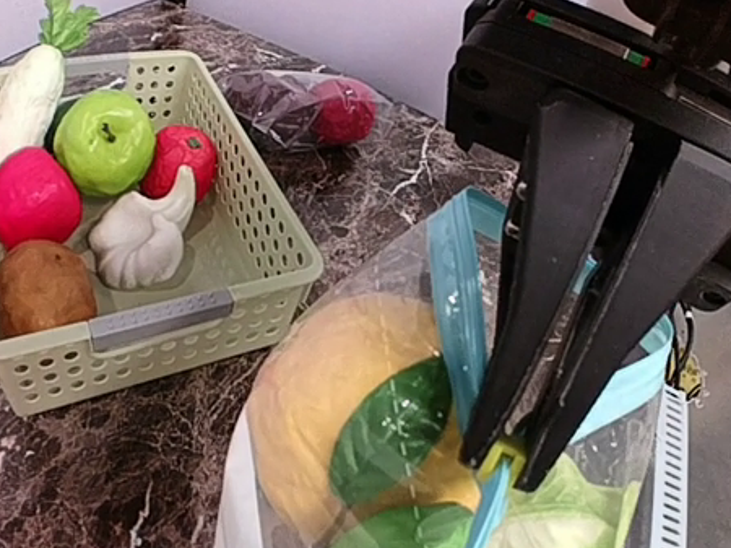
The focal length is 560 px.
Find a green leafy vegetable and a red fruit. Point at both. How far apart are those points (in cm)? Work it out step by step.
Green leafy vegetable: pixel (393, 431), depth ≈ 12.4 cm
Red fruit: pixel (28, 199), depth ≈ 28.7 cm
Offset across the image ≈ 27.5 cm
Depth offset = 28.7 - 12.4 = 16.3 cm
Straight-line distance = sqrt(offset across the image^2 + depth offset^2) = sqrt(27.5^2 + 16.3^2) = 32.0 cm
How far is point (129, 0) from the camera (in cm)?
65.0
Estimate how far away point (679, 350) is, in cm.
55.8
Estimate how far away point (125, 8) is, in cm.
65.9
